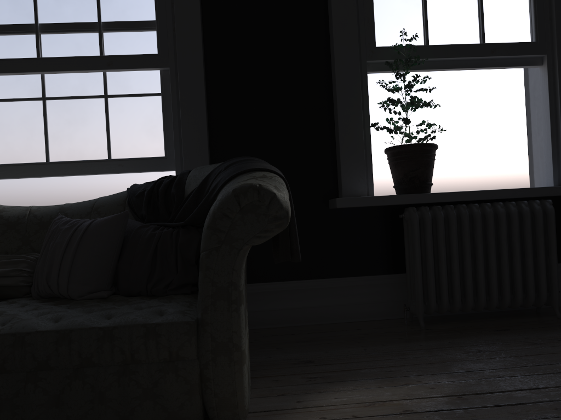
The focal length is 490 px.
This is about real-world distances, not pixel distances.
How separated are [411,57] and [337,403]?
2.34m

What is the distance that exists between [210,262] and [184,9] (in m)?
2.26

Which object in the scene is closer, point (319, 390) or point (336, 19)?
point (319, 390)

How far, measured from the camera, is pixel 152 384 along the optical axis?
6.14 ft

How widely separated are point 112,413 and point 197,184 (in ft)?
4.06

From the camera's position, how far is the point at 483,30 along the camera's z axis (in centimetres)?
360

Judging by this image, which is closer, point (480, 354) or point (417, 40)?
point (480, 354)

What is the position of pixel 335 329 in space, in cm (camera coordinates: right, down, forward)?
(38, 77, 338)

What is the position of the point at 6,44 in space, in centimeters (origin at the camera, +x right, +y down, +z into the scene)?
(-189, -122, 336)

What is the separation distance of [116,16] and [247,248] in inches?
94.1

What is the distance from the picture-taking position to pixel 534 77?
12.9 ft

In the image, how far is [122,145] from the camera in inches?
137

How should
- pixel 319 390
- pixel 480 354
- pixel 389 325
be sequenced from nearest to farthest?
1. pixel 319 390
2. pixel 480 354
3. pixel 389 325

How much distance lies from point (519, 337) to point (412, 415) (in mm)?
1362

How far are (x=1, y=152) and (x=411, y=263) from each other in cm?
297

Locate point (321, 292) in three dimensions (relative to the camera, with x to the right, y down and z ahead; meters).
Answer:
(0.30, 0.54, 3.58)

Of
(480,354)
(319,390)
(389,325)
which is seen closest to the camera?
(319,390)

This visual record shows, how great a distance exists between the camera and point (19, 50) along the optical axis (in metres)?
3.37

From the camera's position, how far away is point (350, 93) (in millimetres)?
3479

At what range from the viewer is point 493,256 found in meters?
3.30

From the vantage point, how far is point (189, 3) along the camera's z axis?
11.1 feet

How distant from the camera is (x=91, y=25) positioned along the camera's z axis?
3.40 m
